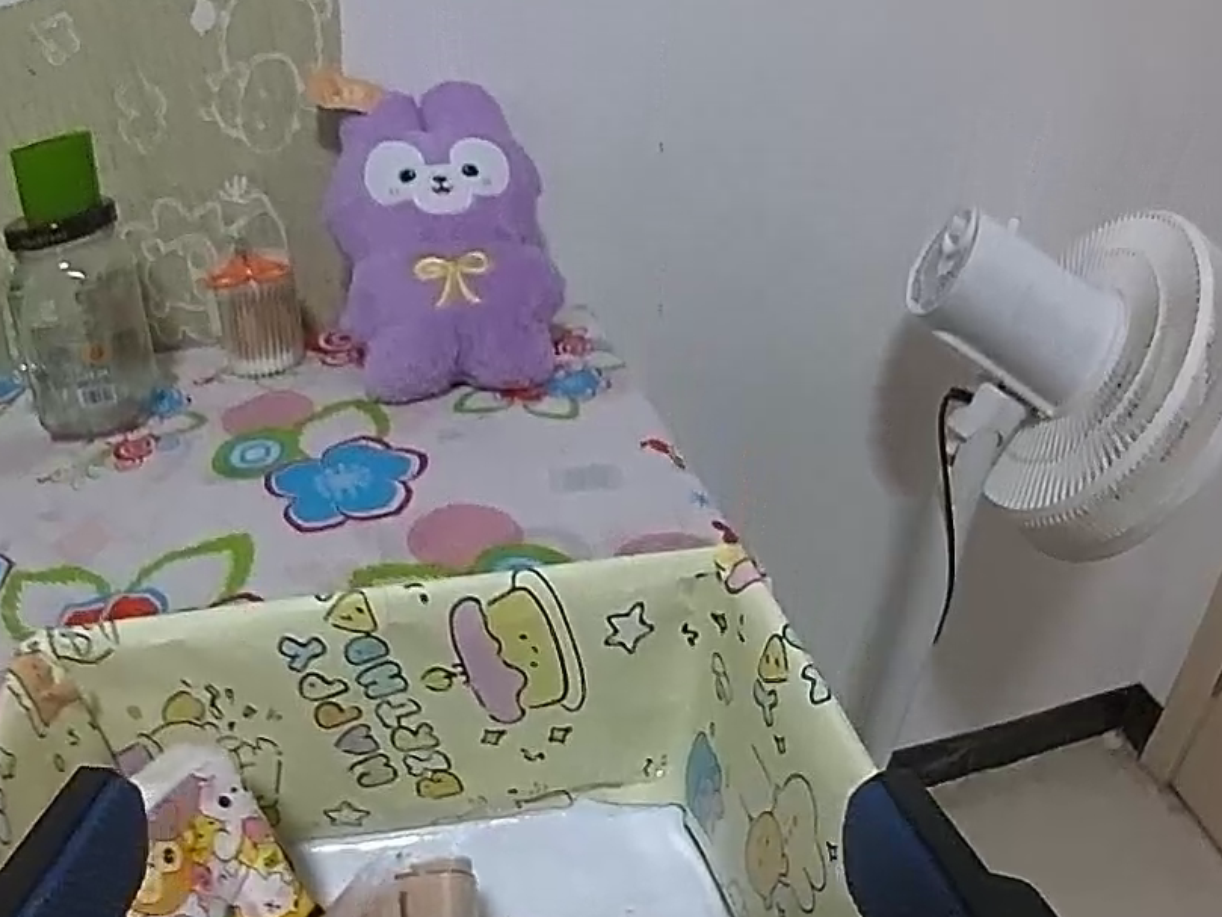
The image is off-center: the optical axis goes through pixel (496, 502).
Can you work out the 3D position of the white floor fan relative to the camera? Please use x right, y up, z backward and give the numbers in meters. (0.434, 0.104, -0.570)
Estimate where the purple plush is relative to the camera in 3D, returning x, y, z in meters with axes x right, y up, z backward. (-0.026, 0.167, -0.540)
